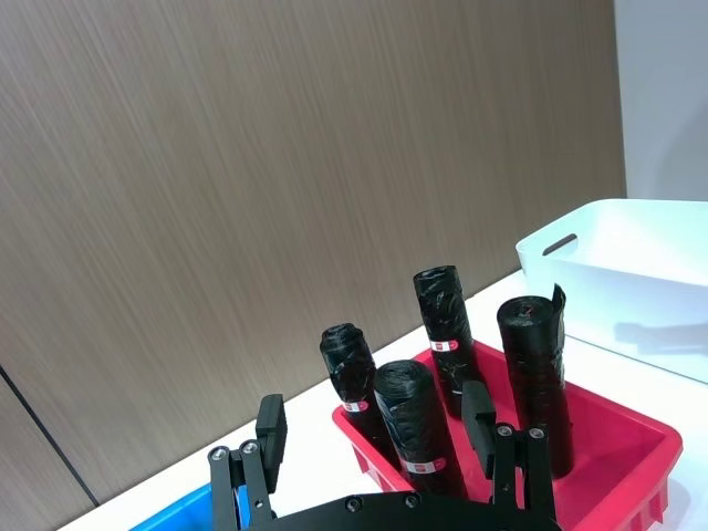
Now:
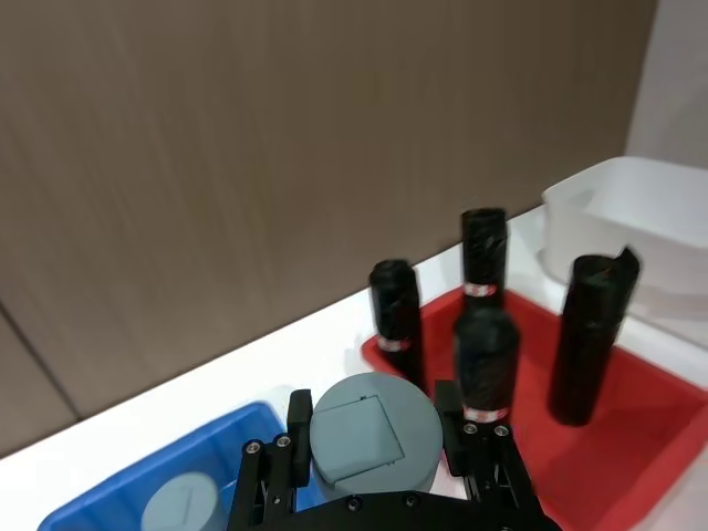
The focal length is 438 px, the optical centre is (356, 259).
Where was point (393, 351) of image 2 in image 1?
[354, 412]
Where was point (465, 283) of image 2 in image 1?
[430, 340]
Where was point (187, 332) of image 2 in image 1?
[191, 414]
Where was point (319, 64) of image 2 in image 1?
[283, 163]
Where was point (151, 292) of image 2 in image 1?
[154, 378]
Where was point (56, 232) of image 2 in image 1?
[69, 332]
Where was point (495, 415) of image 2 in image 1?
[432, 466]
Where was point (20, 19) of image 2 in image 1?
[37, 171]
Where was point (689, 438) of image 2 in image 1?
[640, 476]
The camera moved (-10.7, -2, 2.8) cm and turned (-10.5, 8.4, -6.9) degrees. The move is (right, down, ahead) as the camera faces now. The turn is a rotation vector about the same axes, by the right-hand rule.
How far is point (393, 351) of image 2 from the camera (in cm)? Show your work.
Same point in image 1: (354, 412)
Lens distortion: small
Corrected for the turn = (354, 412) rotated by (10.5, -8.4, 6.9) degrees = (278, 323)
Parallax in x = 278 - 393 = -115 px
Pixels from centre = 278 - 356 = -78 px
Depth = (focal length · move right - pixels from centre · move ahead) / parallax = (438 · (-10.7) - (-78) · 2.8) / (-115) = (-4686.6 - (-218.4)) / (-115) = -4468.2 / (-115) = 38.9 cm
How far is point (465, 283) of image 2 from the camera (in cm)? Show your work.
Same point in image 1: (430, 340)
Lens distortion: small
Corrected for the turn = (430, 340) rotated by (10.5, -8.4, 6.9) degrees = (359, 263)
Parallax in x = 359 - 465 = -106 px
Pixels from centre = 359 - 356 = 3 px
Depth = (focal length · move right - pixels from centre · move ahead) / parallax = (438 · (-10.7) - 3 · 2.8) / (-106) = (-4686.6 - 8.4) / (-106) = -4695 / (-106) = 44.3 cm
